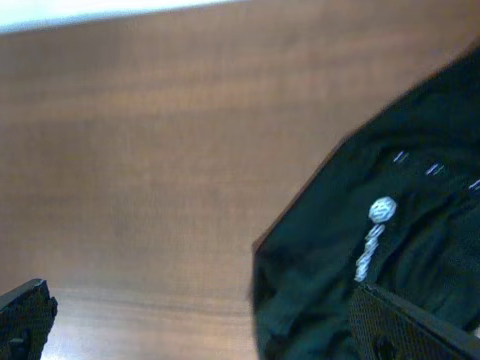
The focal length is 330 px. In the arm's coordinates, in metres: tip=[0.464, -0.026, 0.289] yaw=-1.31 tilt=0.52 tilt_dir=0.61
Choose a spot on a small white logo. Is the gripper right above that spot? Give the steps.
Small white logo: at (382, 208)
Going straight down, the gripper lands at: (251, 220)
Error right in the image ≈ 0.146 m
Error up in the image ≈ 0.017 m
Image right, in the arm's axes = (cos(yaw), sin(yaw)) = (cos(-1.31), sin(-1.31)) = (0.258, -0.966)
Image up, in the arm's axes = (-sin(yaw), cos(yaw)) = (0.966, 0.258)
Move = error right × image right + error up × image up = 0.146 × (0.258, -0.966) + 0.017 × (0.966, 0.258) = (0.054, -0.137) m
Target = tip + move = (0.464, -0.026) + (0.054, -0.137) = (0.518, -0.163) m
Length of the move = √(0.054² + (-0.137)²) = 0.147 m
Lined up (within 0.02 m)? 0.147 ≥ 0.02, so no
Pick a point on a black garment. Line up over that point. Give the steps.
Black garment: at (434, 156)
Going straight down, the gripper lands at: (251, 220)
Error right in the image ≈ 0.199 m
Error up in the image ≈ 0.073 m
Image right, in the arm's axes = (cos(yaw), sin(yaw)) = (cos(-1.31), sin(-1.31)) = (0.258, -0.966)
Image up, in the arm's axes = (-sin(yaw), cos(yaw)) = (0.966, 0.258)
Move = error right × image right + error up × image up = 0.199 × (0.258, -0.966) + 0.073 × (0.966, 0.258) = (0.122, -0.173) m
Target = tip + move = (0.464, -0.026) + (0.122, -0.173) = (0.586, -0.199) m
Length of the move = √(0.122² + (-0.173)²) = 0.212 m
Lined up already (within 0.02 m)? 0.212 ≥ 0.02, so no
